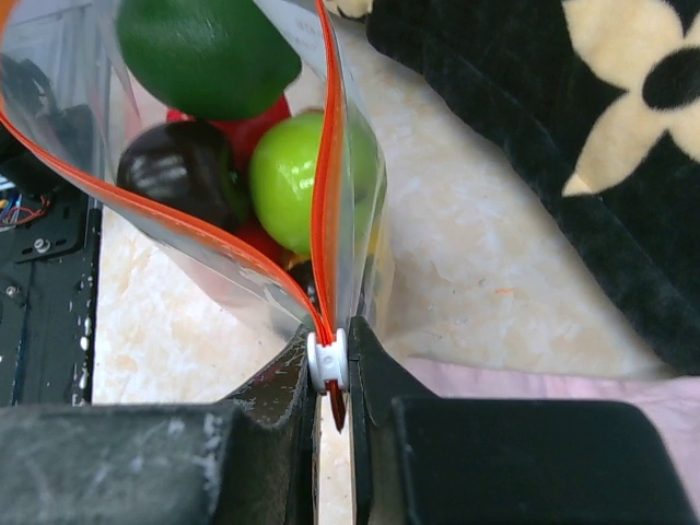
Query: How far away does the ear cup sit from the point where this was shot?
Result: no ear cup in view
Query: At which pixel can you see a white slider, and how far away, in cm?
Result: (x=329, y=362), 11.3 centimetres
